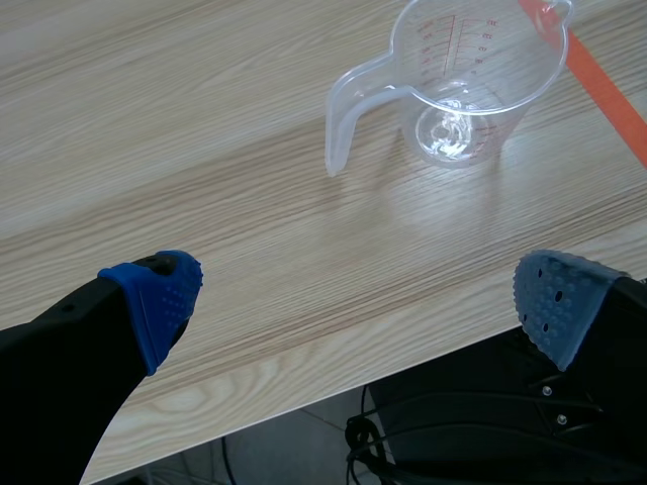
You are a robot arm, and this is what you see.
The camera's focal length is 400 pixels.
**How far back from the lens is point (91, 157) (meters)?**
approximately 0.341 m

**Let me know the depth of point (128, 118). I need it in meters.**
approximately 0.349 m

**How much more remote from the camera is point (358, 56) than point (454, 273) (meters)?**
approximately 0.072 m

**Which one is deeper in the image, point (252, 460) or point (100, 46)?**
point (252, 460)

